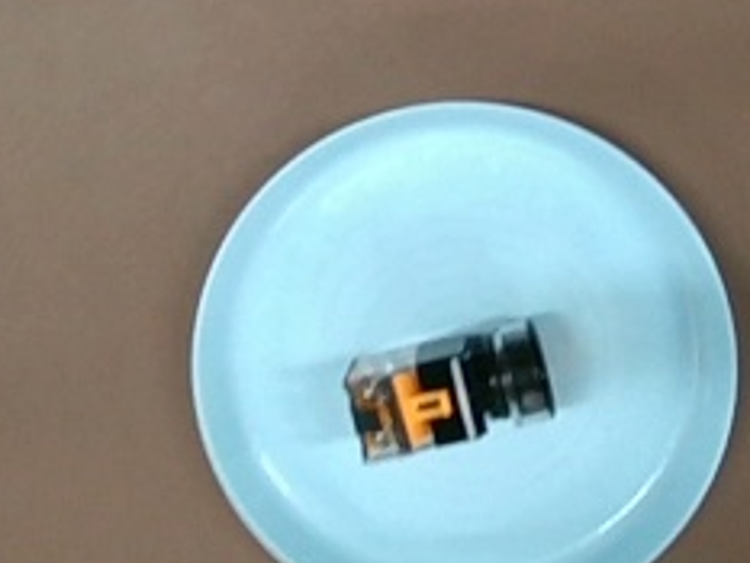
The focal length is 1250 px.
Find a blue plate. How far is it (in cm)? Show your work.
Position in the image: (436, 220)
Opposite edges: (194, 366), (735, 366)
Size in pixels = 735 - 194 = 541 px
Actual size ≈ 18.6 cm
Depth = focal length · actual size / size in pixels = 1250 · 18.6 / 541 = 43.0 cm
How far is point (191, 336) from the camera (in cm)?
44.9
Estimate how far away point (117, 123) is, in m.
0.44
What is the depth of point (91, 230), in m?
0.45
